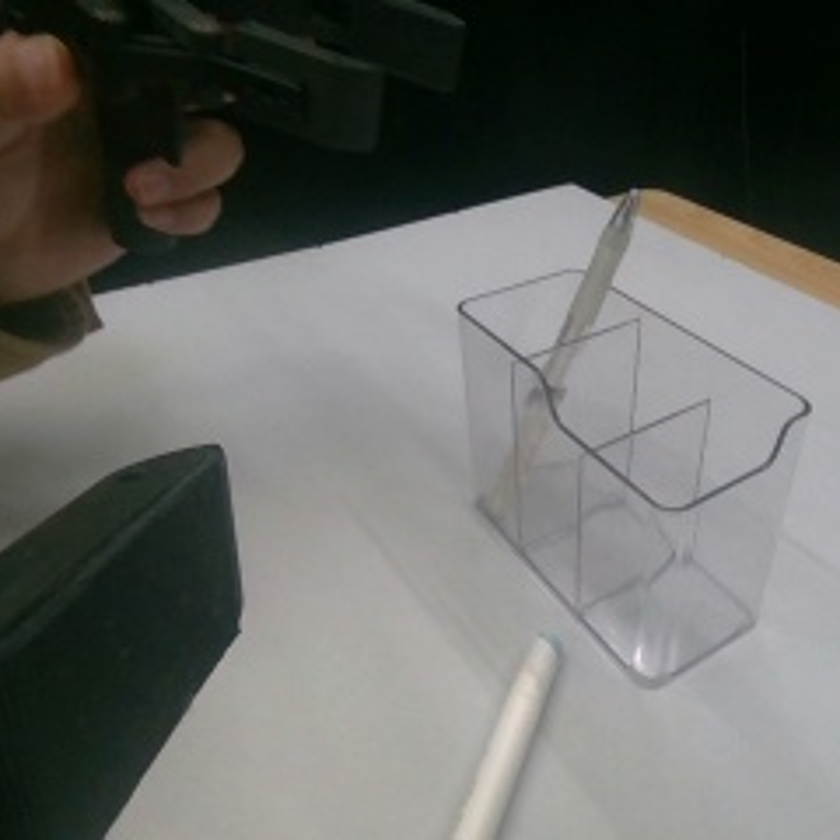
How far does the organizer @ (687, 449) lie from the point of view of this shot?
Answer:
That's 281 mm.
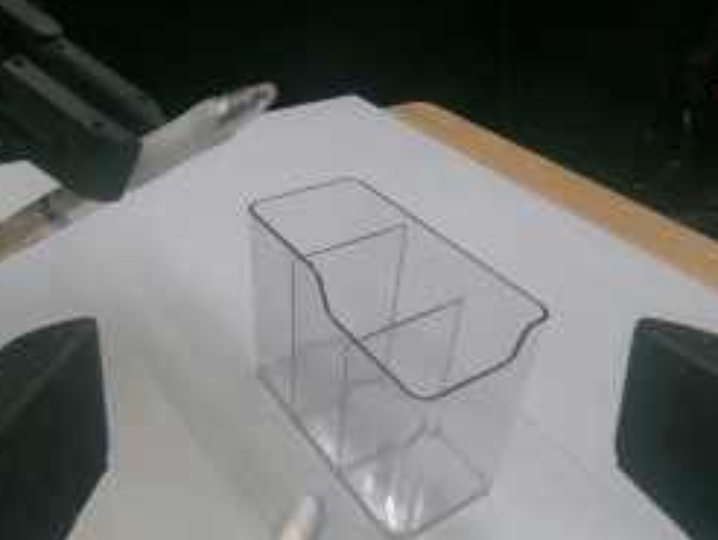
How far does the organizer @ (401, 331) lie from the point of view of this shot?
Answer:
That's 259 mm.
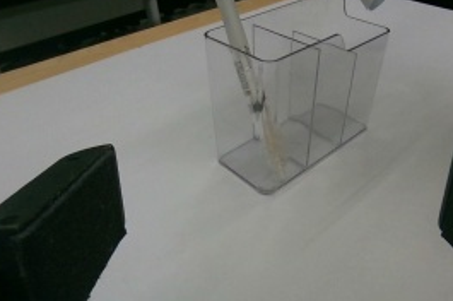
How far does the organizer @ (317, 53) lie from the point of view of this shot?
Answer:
That's 220 mm.
